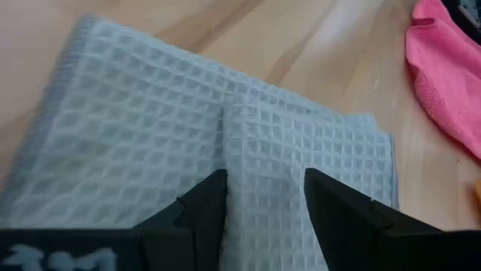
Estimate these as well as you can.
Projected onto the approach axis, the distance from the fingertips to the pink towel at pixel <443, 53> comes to 23 centimeters.
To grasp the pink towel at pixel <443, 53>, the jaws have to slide right.
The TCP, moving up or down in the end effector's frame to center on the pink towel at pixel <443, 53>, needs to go 5 centimeters up.
